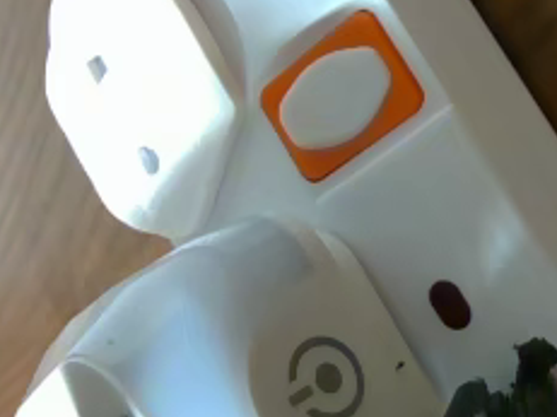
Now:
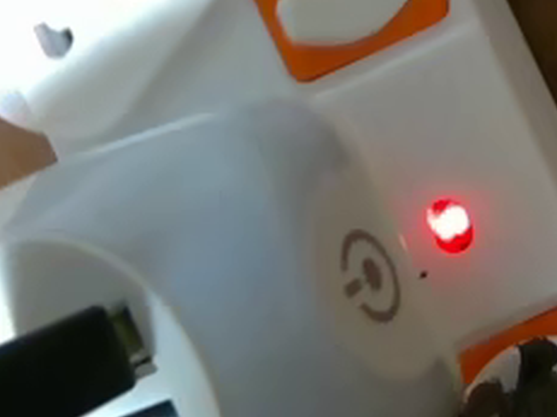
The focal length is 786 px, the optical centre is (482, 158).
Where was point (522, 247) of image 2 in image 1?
[519, 318]
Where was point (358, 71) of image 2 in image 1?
[353, 167]
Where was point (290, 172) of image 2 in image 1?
[242, 295]
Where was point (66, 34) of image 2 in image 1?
[153, 160]
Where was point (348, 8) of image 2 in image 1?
[335, 112]
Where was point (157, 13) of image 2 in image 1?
[202, 137]
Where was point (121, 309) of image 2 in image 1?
out of view
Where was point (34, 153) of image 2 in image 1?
hidden
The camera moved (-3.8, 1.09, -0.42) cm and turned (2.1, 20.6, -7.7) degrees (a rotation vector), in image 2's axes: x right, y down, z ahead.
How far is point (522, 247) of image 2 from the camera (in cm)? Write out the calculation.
Same point in image 1: (519, 318)
Lens distortion: small
Without the rotation = (519, 318) rotated by (-2.1, -20.6, 7.7) degrees = (202, 342)
Disparity in x = 202 - 522 = -320 px
Pixels from centre = 202 - 482 = -280 px
Depth = (focal length × move right - pixels from centre × move ahead) / disparity = (786 × (-3.8) - (-280) × (-0.42)) / (-320) = (-2986.8 - 117.6) / (-320) = -3104.4 / (-320) = 9.7 cm
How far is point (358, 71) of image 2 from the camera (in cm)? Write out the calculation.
Same point in image 1: (353, 167)
Lens distortion: small
Without the rotation = (353, 167) rotated by (-2.1, -20.6, 7.7) degrees = (28, 159)
Disparity in x = 28 - 358 = -330 px
Pixels from centre = 28 - 482 = -454 px
Depth = (focal length × move right - pixels from centre × move ahead) / disparity = (786 × (-3.8) - (-454) × (-0.42)) / (-330) = (-2986.8 - 190.68) / (-330) = -3177.48 / (-330) = 9.6 cm
